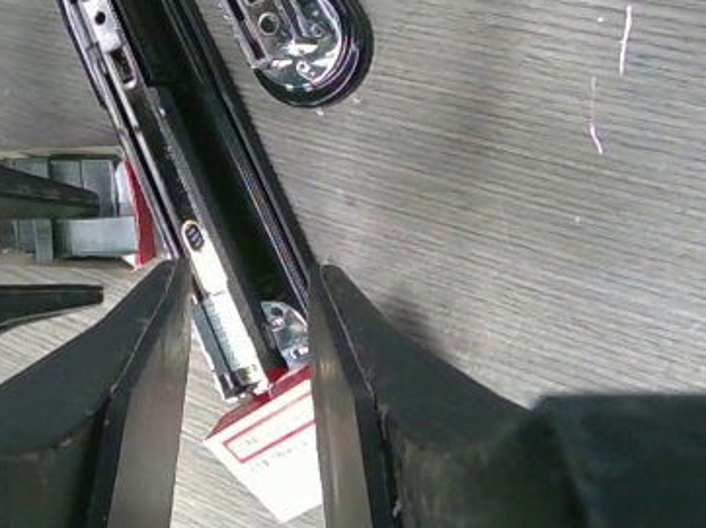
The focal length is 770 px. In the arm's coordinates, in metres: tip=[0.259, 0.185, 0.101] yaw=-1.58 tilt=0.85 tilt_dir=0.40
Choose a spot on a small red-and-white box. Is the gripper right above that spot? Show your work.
Small red-and-white box: at (262, 441)
Where the gripper would land: (376, 214)
Error right in the picture ≈ -0.029 m
Error up in the picture ≈ -0.068 m
Picture right, in the arm's axes = (cos(yaw), sin(yaw)) = (cos(-1.58), sin(-1.58)) = (-0.009, -1.000)
Picture up, in the arm's axes = (-sin(yaw), cos(yaw)) = (1.000, -0.009)
Move = error right × picture right + error up × picture up = -0.029 × (-0.009, -1.000) + (-0.068) × (1.000, -0.009) = (-0.068, 0.030) m
Target = tip + move = (0.259, 0.185) + (-0.068, 0.030) = (0.191, 0.215) m
Distance to move = √((-0.068)² + 0.030²) = 0.074 m
Lined up (within 0.02 m)? 0.074 ≥ 0.02, so no
